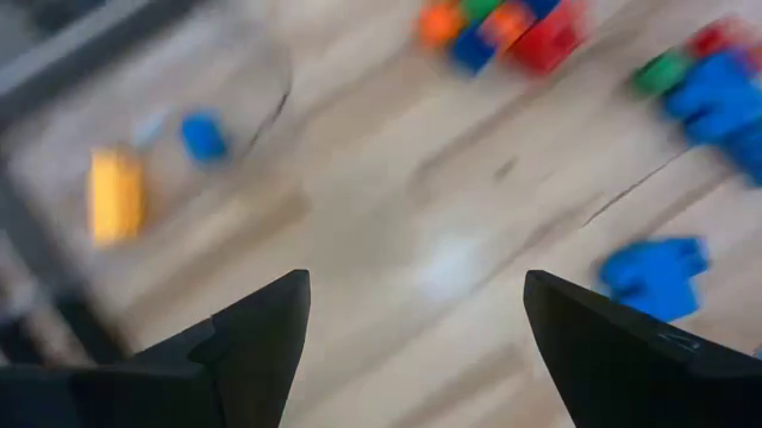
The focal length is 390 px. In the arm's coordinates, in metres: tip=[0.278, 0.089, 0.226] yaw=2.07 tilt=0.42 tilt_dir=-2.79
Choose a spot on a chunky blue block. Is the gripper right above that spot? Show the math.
Chunky blue block: at (649, 269)
Spot straight below the gripper: (380, 257)
Error right in the picture ≈ 0.225 m
Error up in the picture ≈ -0.012 m
Picture right, in the arm's axes = (cos(yaw), sin(yaw)) = (cos(2.07), sin(2.07)) = (-0.479, 0.878)
Picture up, in the arm's axes = (-sin(yaw), cos(yaw)) = (-0.878, -0.479)
Move = error right × picture right + error up × picture up = 0.225 × (-0.479, 0.878) + (-0.012) × (-0.878, -0.479) = (-0.097, 0.203) m
New position = tip + move = (0.278, 0.089) + (-0.097, 0.203) = (0.181, 0.292) m
Length of the move = √((-0.097)² + 0.203²) = 0.225 m
Lined up (within 0.02 m)? 0.225 ≥ 0.02, so no
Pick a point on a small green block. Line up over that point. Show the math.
Small green block: at (657, 77)
Spot straight below the gripper: (380, 257)
Error right in the picture ≈ 0.238 m
Error up in the picture ≈ 0.152 m
Picture right, in the arm's axes = (cos(yaw), sin(yaw)) = (cos(2.07), sin(2.07)) = (-0.479, 0.878)
Picture up, in the arm's axes = (-sin(yaw), cos(yaw)) = (-0.878, -0.479)
Move = error right × picture right + error up × picture up = 0.238 × (-0.479, 0.878) + 0.152 × (-0.878, -0.479) = (-0.247, 0.136) m
New position = tip + move = (0.278, 0.089) + (-0.247, 0.136) = (0.031, 0.225) m
Length of the move = √((-0.247)² + 0.136²) = 0.282 m
Lined up to begin with (within 0.02 m)? 0.282 ≥ 0.02, so no
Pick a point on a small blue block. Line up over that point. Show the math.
Small blue block: at (472, 51)
Spot straight below the gripper: (380, 257)
Error right in the picture ≈ 0.079 m
Error up in the picture ≈ 0.176 m
Picture right, in the arm's axes = (cos(yaw), sin(yaw)) = (cos(2.07), sin(2.07)) = (-0.479, 0.878)
Picture up, in the arm's axes = (-sin(yaw), cos(yaw)) = (-0.878, -0.479)
Move = error right × picture right + error up × picture up = 0.079 × (-0.479, 0.878) + 0.176 × (-0.878, -0.479) = (-0.192, -0.015) m
New position = tip + move = (0.278, 0.089) + (-0.192, -0.015) = (0.086, 0.074) m
Length of the move = √((-0.192)² + (-0.015)²) = 0.193 m
Lined up to begin with (within 0.02 m)? 0.193 ≥ 0.02, so no
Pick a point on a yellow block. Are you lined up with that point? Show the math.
Yellow block: at (117, 194)
Spot straight below the gripper: (380, 257)
Error right in the picture ≈ -0.212 m
Error up in the picture ≈ 0.052 m
Picture right, in the arm's axes = (cos(yaw), sin(yaw)) = (cos(2.07), sin(2.07)) = (-0.479, 0.878)
Picture up, in the arm's axes = (-sin(yaw), cos(yaw)) = (-0.878, -0.479)
Move = error right × picture right + error up × picture up = -0.212 × (-0.479, 0.878) + 0.052 × (-0.878, -0.479) = (0.056, -0.211) m
New position = tip + move = (0.278, 0.089) + (0.056, -0.211) = (0.334, -0.122) m
Length of the move = √(0.056² + (-0.211)²) = 0.218 m
Lined up (within 0.02 m)? 0.218 ≥ 0.02, so no
